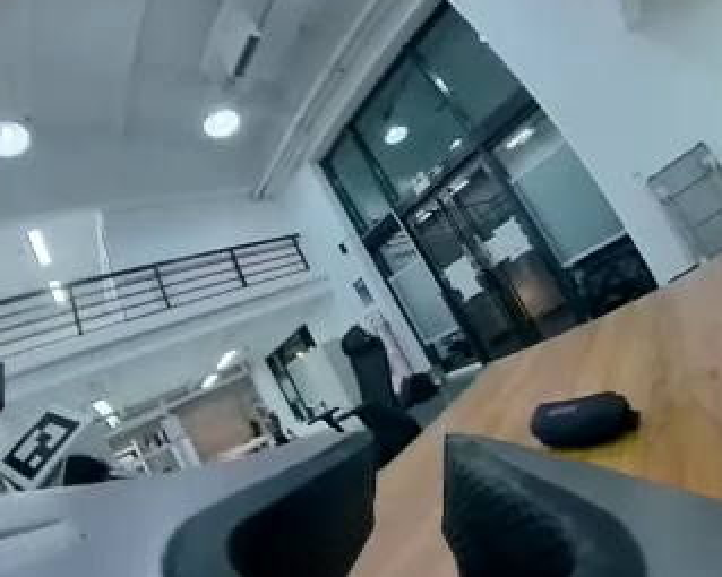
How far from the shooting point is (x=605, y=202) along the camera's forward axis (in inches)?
113.66

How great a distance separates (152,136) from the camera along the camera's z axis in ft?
13.17

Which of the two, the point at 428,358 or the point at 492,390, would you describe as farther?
the point at 428,358

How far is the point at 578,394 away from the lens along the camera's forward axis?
22.73 inches

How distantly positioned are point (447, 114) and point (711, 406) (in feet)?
14.20

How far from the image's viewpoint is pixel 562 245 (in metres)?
3.38

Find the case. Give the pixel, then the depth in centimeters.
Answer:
(582, 417), 40.1 centimeters

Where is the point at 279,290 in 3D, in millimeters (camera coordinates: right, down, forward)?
(-1252, 38, 5271)

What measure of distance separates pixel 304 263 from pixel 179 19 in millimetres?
3856

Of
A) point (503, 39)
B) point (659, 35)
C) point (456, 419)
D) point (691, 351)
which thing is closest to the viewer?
point (691, 351)

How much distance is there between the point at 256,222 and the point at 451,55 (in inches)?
151.49

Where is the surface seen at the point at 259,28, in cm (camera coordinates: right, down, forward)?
(-125.7, -296.4, 333.9)

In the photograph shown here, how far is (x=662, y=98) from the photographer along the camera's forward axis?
77.69 inches

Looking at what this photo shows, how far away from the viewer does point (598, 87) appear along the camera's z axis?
2.35 m

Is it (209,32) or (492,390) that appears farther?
(209,32)

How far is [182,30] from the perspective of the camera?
3.05 m

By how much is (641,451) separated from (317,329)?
5.76 meters

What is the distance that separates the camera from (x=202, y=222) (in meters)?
5.06
